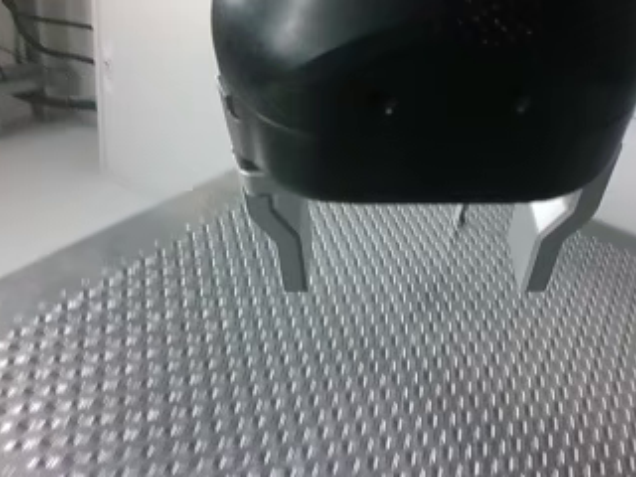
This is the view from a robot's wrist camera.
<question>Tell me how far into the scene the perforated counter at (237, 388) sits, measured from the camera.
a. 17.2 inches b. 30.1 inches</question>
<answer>a.</answer>
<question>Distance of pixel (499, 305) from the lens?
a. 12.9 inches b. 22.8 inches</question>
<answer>b.</answer>
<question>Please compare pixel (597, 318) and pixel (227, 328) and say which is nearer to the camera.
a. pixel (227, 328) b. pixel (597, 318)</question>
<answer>a.</answer>
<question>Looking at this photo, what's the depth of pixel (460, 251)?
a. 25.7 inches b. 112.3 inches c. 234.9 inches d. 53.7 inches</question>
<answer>a.</answer>
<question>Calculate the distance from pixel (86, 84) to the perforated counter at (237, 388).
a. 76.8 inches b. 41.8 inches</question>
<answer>a.</answer>
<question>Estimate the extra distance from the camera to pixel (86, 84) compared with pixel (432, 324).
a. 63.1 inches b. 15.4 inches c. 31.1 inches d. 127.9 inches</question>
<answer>a.</answer>
